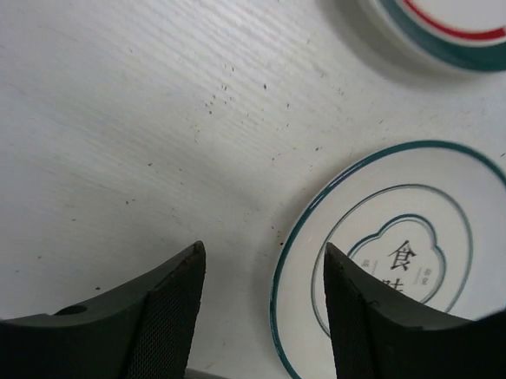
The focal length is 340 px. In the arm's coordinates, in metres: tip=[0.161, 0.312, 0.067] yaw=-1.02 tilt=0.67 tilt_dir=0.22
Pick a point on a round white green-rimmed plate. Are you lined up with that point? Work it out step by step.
Round white green-rimmed plate: pixel (425, 212)
Spot straight below the gripper: (241, 214)
Error right in the picture ≈ 0.135 m
Error up in the picture ≈ -0.006 m
Picture right, in the arm's axes = (cos(yaw), sin(yaw)) = (cos(-1.02), sin(-1.02)) = (0.523, -0.852)
Picture up, in the arm's axes = (-sin(yaw), cos(yaw)) = (0.852, 0.523)
Move = error right × picture right + error up × picture up = 0.135 × (0.523, -0.852) + (-0.006) × (0.852, 0.523) = (0.065, -0.118) m
Goal = tip + move = (0.161, 0.312) + (0.065, -0.118) = (0.226, 0.194) m
Distance to move = √(0.065² + (-0.118)²) = 0.135 m
Lined up (within 0.02 m)? 0.135 ≥ 0.02, so no
